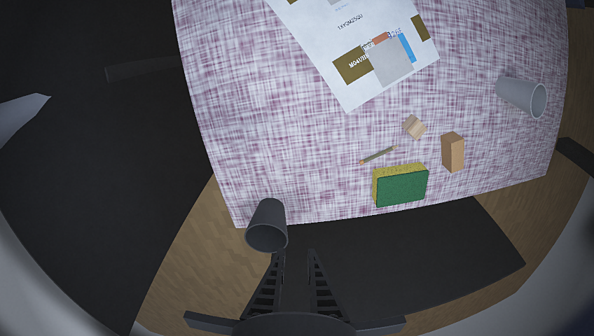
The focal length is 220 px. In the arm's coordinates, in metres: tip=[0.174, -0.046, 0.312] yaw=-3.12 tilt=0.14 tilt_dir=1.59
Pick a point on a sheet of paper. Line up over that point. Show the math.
Sheet of paper: at (359, 43)
Spot straight below the gripper: (299, 130)
Error right in the picture ≈ 0.094 m
Error up in the picture ≈ 0.156 m
Picture right, in the arm's axes = (cos(yaw), sin(yaw)) = (cos(-3.12), sin(-3.12)) = (-1.000, -0.022)
Picture up, in the arm's axes = (-sin(yaw), cos(yaw)) = (0.022, -1.000)
Move = error right × picture right + error up × picture up = 0.094 × (-1.000, -0.022) + 0.156 × (0.022, -1.000) = (-0.091, -0.158) m
Target = tip + move = (0.174, -0.046) + (-0.091, -0.158) = (0.083, -0.204) m
Distance to move = √((-0.091)² + (-0.158)²) = 0.182 m
Lined up before moving (within 0.02 m)? 0.182 ≥ 0.02, so no
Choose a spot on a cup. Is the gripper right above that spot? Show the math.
Cup: at (265, 233)
Spot straight below the gripper: (299, 130)
Error right in the picture ≈ -0.065 m
Error up in the picture ≈ -0.207 m
Picture right, in the arm's axes = (cos(yaw), sin(yaw)) = (cos(-3.12), sin(-3.12)) = (-1.000, -0.022)
Picture up, in the arm's axes = (-sin(yaw), cos(yaw)) = (0.022, -1.000)
Move = error right × picture right + error up × picture up = -0.065 × (-1.000, -0.022) + (-0.207) × (0.022, -1.000) = (0.060, 0.208) m
Target = tip + move = (0.174, -0.046) + (0.060, 0.208) = (0.234, 0.162) m
Distance to move = √(0.060² + 0.208²) = 0.216 m
Lined up (within 0.02 m)? 0.216 ≥ 0.02, so no
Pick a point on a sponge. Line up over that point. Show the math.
Sponge: at (399, 184)
Spot straight below the gripper: (299, 130)
Error right in the picture ≈ 0.193 m
Error up in the picture ≈ -0.085 m
Picture right, in the arm's axes = (cos(yaw), sin(yaw)) = (cos(-3.12), sin(-3.12)) = (-1.000, -0.022)
Picture up, in the arm's axes = (-sin(yaw), cos(yaw)) = (0.022, -1.000)
Move = error right × picture right + error up × picture up = 0.193 × (-1.000, -0.022) + (-0.085) × (0.022, -1.000) = (-0.195, 0.081) m
Target = tip + move = (0.174, -0.046) + (-0.195, 0.081) = (-0.021, 0.035) m
Distance to move = √((-0.195)² + 0.081²) = 0.211 m
Lined up before moving (within 0.02 m)? 0.211 ≥ 0.02, so no
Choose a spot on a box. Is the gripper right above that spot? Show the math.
Box: at (452, 151)
Spot straight below the gripper: (299, 130)
Error right in the picture ≈ 0.294 m
Error up in the picture ≈ -0.009 m
Picture right, in the arm's axes = (cos(yaw), sin(yaw)) = (cos(-3.12), sin(-3.12)) = (-1.000, -0.022)
Picture up, in the arm's axes = (-sin(yaw), cos(yaw)) = (0.022, -1.000)
Move = error right × picture right + error up × picture up = 0.294 × (-1.000, -0.022) + (-0.009) × (0.022, -1.000) = (-0.294, 0.003) m
Target = tip + move = (0.174, -0.046) + (-0.294, 0.003) = (-0.120, -0.043) m
Distance to move = √((-0.294)² + 0.003²) = 0.294 m
Lined up (within 0.02 m)? 0.294 ≥ 0.02, so no
